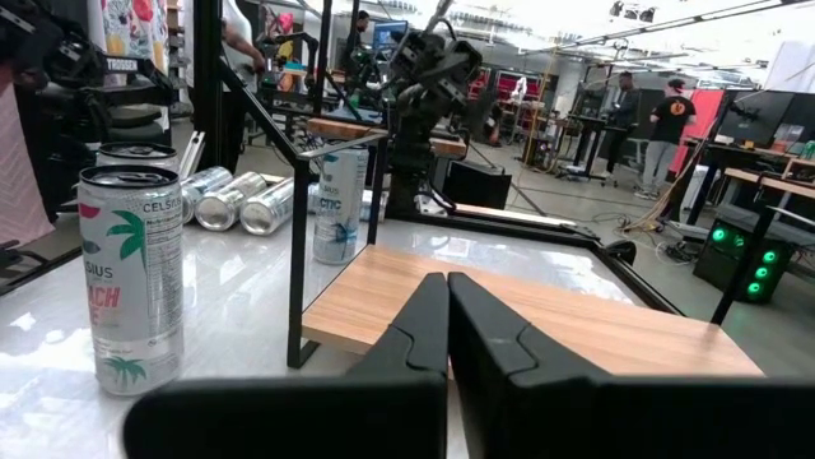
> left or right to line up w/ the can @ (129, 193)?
For the can @ (129, 193), it's left.
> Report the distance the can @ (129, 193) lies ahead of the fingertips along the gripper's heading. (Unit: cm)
About 14.3 centimeters.
